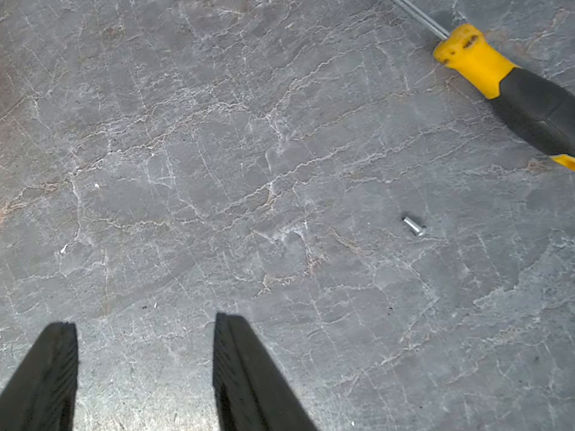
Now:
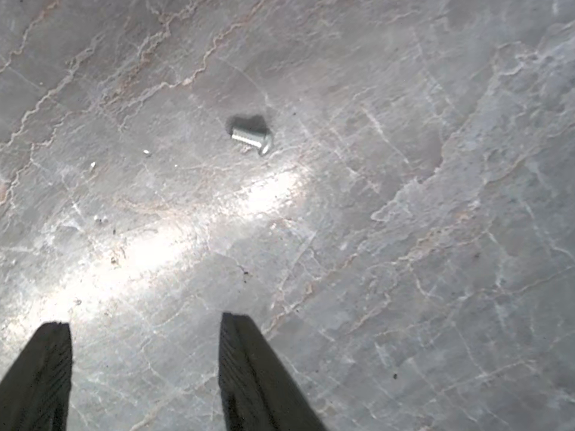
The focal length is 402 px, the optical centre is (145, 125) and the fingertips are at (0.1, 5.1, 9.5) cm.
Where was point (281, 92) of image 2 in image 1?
[435, 207]
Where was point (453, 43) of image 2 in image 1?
[528, 217]
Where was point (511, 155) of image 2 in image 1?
[559, 296]
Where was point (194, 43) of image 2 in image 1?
[396, 165]
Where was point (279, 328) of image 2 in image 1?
[402, 359]
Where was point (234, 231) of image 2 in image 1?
[390, 277]
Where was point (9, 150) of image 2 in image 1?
[283, 178]
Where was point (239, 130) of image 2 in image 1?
[408, 218]
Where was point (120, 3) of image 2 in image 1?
[366, 133]
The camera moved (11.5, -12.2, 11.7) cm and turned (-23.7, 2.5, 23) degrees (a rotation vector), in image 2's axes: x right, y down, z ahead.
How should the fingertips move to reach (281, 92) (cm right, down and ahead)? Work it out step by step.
Match in image 1: (435, 207)
Lens distortion: small, but non-square pixels can throw off triangulation
Depth ≈ 13.6 cm
Right of the camera = (x - centre x) × depth / focal length = (281 - 145) × 13.6 / 402 = 4.6 cm
Down from the camera = (y - centre y) × depth / focal length = (92 - 125) × 13.6 / 402 = -1.1 cm
From the fingertips = (right, down, depth) - fingertips = (4.6, -1.1, 13.6) - (0.1, 5.1, 9.5) = (4.5, -6.2, 4.1) cm
Would closing now pinch that exact spot? no
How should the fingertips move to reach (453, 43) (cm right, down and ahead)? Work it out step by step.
Match in image 1: (528, 217)
Lens distortion: small, but non-square pixels can throw off triangulation
Depth ≈ 12.9 cm
Right of the camera ≈ 9.9 cm
Down from the camera ≈ -2.4 cm
From the fingertips = (right, down, depth) - fingertips = (9.9, -2.4, 12.9) - (0.1, 5.1, 9.5) = (9.8, -7.5, 3.4) cm
Would closing now pinch that exact spot? no
